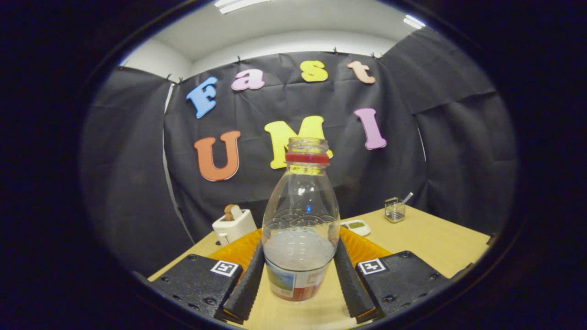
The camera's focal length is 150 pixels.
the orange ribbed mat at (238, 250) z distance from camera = 92 mm
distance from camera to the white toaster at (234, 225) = 467 mm
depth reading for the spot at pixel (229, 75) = 776 mm
